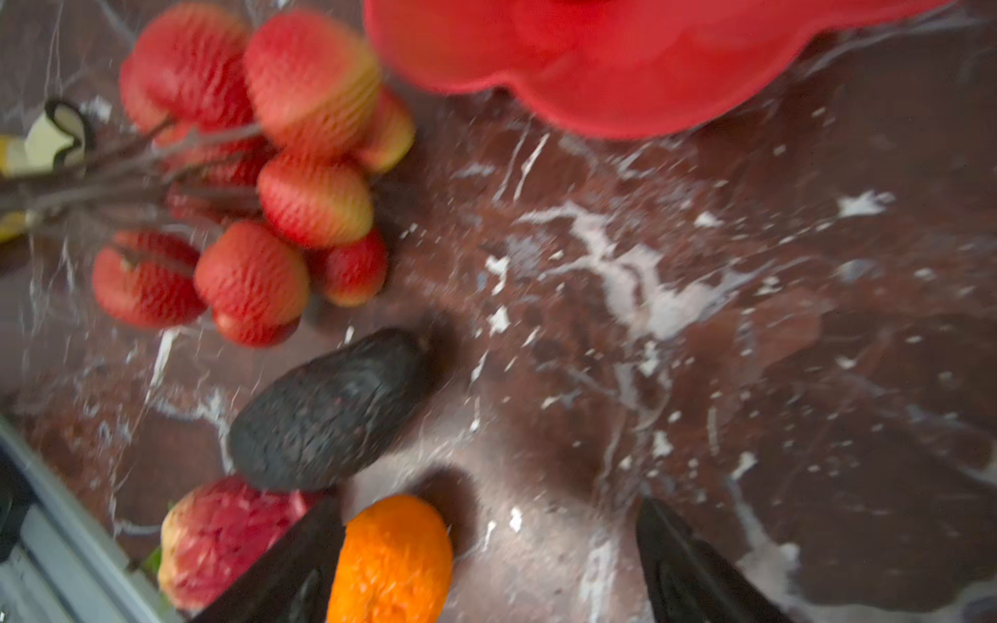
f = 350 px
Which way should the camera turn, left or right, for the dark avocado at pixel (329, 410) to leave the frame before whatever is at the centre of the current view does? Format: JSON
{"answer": "right"}

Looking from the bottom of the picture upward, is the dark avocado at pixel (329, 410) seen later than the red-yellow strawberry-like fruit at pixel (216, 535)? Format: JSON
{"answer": "yes"}

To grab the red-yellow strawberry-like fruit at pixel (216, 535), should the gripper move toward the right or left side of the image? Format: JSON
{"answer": "left"}

